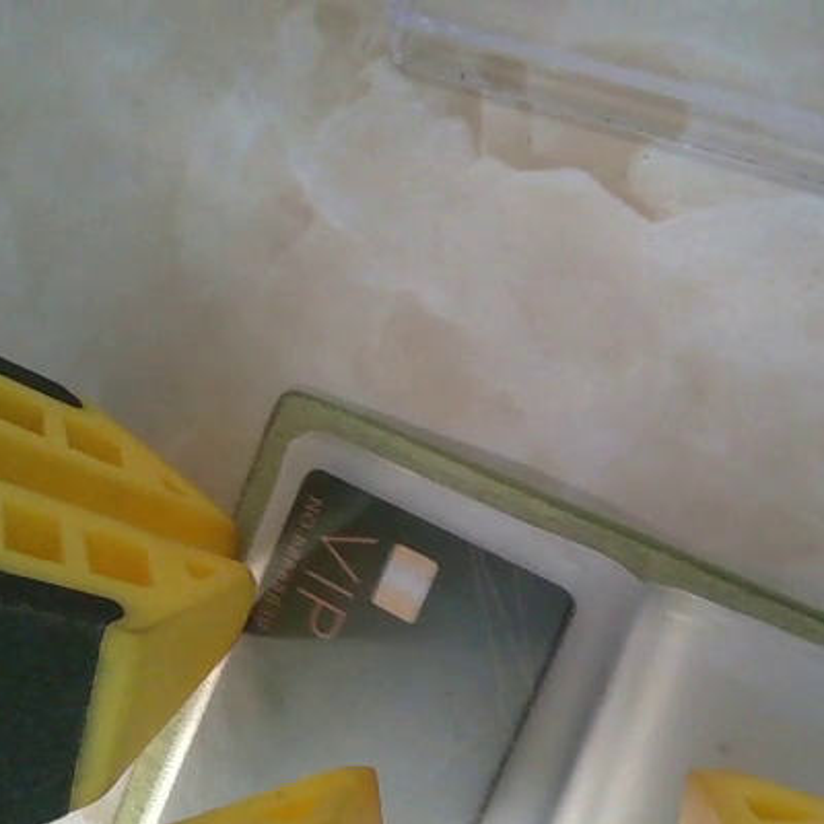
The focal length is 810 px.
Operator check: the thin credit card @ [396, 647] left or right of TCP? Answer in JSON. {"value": "left"}
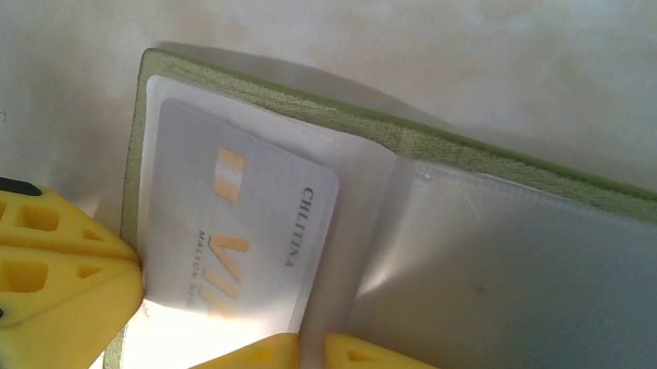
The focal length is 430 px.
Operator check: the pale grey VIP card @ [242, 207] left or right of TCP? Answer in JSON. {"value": "left"}
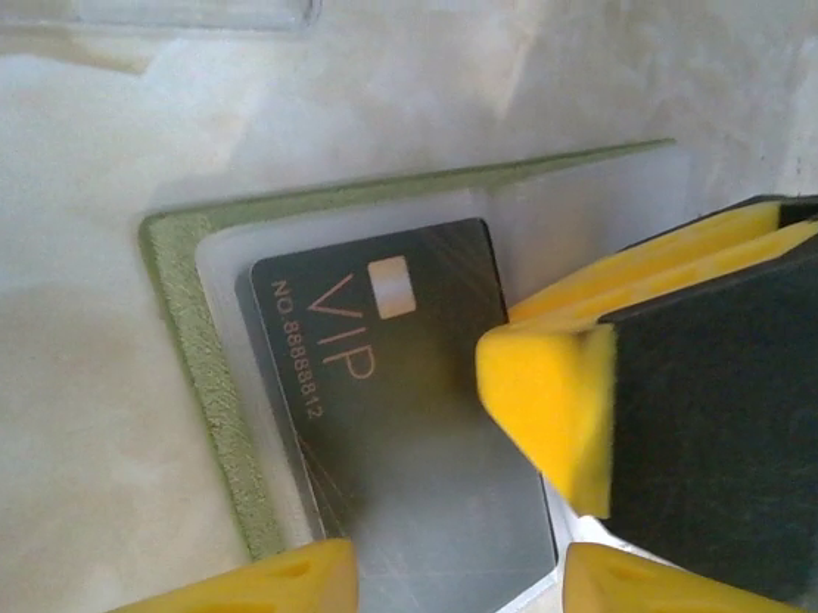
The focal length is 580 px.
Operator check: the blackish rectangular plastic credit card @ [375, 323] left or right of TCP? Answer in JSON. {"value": "left"}
